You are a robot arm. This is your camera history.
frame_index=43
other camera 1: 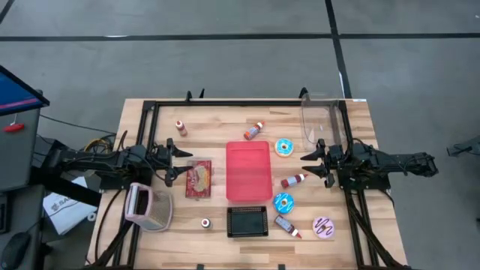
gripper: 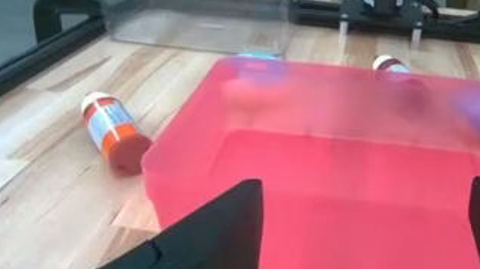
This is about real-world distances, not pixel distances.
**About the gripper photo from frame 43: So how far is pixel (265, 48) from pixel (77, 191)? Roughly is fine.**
32 cm.

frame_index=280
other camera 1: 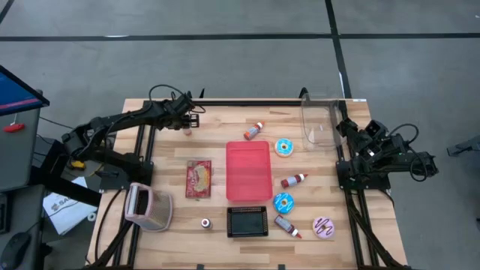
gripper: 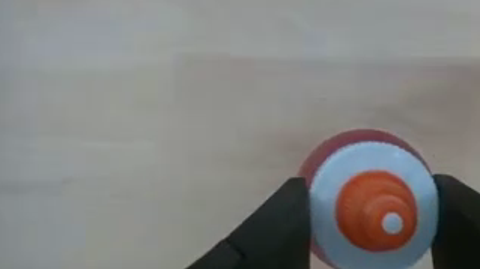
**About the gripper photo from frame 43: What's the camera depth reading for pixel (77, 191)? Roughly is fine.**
38 cm.

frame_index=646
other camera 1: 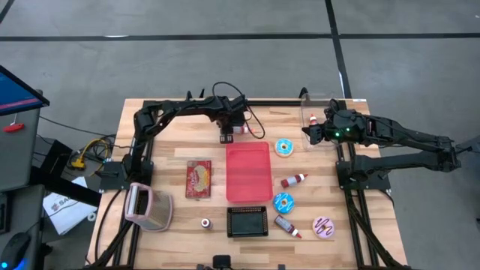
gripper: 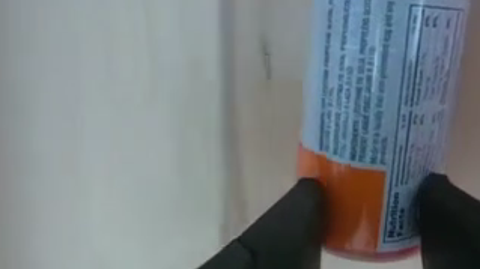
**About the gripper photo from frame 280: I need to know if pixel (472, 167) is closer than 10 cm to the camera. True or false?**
False.

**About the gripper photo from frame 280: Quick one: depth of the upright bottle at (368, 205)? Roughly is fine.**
9 cm.

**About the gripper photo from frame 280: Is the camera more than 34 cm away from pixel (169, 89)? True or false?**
False.

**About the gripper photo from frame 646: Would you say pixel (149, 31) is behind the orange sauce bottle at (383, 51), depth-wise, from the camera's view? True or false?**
True.

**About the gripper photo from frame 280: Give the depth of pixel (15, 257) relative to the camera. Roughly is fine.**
21 cm.

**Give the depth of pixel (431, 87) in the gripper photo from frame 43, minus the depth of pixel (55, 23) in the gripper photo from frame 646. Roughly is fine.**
25 cm.

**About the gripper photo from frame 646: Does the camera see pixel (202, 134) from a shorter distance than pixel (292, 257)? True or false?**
False.

